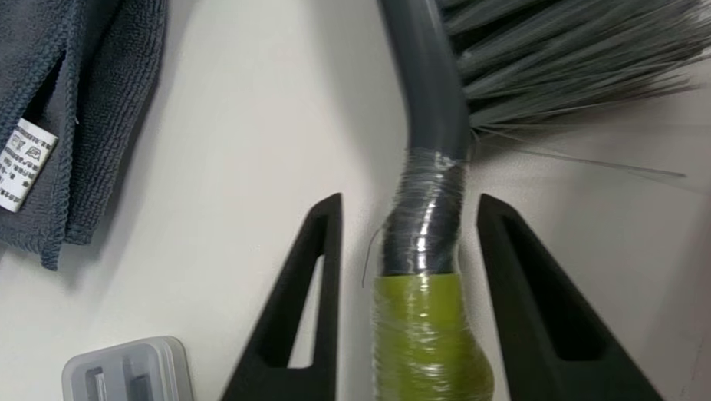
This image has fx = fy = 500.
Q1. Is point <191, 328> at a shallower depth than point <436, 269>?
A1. No

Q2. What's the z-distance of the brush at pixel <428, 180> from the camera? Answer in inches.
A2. 4.1 inches

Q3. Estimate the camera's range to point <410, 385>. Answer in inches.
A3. 3.7 inches

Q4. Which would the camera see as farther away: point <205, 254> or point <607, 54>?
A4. Point <205, 254>

